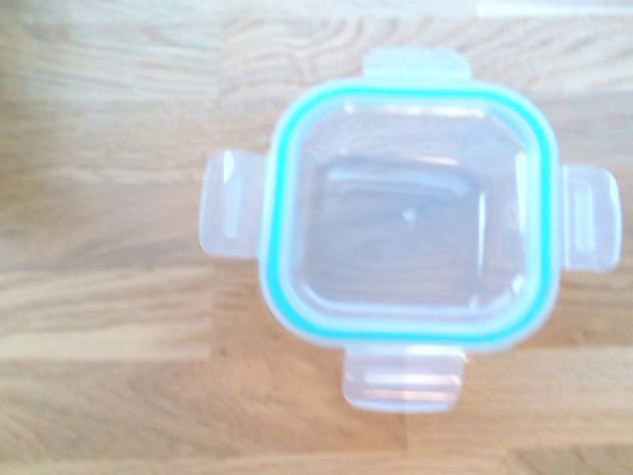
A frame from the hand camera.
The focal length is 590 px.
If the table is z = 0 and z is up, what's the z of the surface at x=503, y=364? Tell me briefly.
It's 0.00 metres up.
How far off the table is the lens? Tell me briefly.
It's 0.31 metres up.
